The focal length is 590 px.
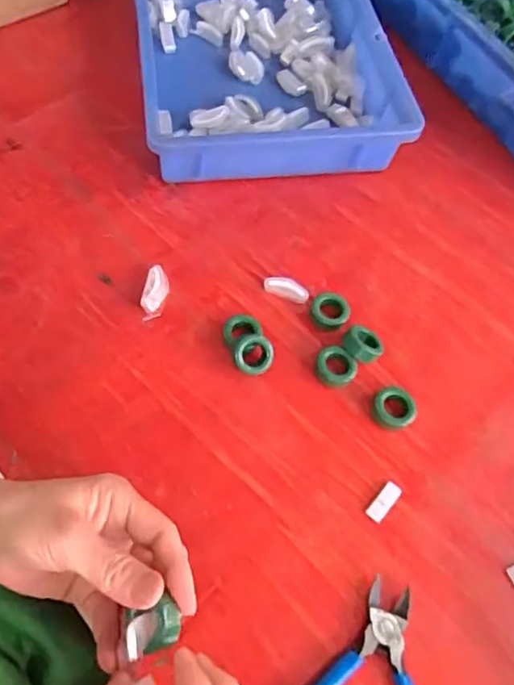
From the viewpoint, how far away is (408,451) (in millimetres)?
451

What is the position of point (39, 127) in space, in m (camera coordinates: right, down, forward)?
(-0.217, -0.215, 0.558)

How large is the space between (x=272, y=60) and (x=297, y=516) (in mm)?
482

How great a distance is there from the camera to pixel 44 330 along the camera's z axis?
454mm

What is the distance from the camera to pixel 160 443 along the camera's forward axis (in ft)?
1.388

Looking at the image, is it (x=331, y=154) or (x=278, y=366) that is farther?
(x=331, y=154)

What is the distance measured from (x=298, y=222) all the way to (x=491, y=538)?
11.24 inches

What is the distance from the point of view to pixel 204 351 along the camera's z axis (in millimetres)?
458

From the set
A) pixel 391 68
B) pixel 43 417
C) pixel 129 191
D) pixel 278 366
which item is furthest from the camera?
pixel 391 68

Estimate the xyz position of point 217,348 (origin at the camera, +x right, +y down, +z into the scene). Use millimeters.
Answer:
(-32, 4, 462)

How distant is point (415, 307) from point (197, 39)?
1.290ft

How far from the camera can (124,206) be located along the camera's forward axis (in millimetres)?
517

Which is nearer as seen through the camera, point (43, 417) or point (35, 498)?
point (35, 498)

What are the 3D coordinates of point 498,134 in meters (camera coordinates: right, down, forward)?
(0.237, -0.209, 0.614)

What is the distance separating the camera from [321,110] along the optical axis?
23.86 inches

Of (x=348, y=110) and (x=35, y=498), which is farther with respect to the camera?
(x=348, y=110)

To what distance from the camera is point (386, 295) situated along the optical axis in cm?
50.2

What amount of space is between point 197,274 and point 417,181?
22.8 centimetres

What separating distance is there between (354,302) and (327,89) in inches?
9.97

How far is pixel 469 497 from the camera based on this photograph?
1.453 feet

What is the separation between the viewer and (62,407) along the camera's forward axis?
0.427 metres

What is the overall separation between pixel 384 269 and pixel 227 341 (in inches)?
6.00

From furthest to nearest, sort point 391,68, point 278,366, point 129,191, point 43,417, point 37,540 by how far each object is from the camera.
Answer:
point 391,68, point 129,191, point 278,366, point 43,417, point 37,540
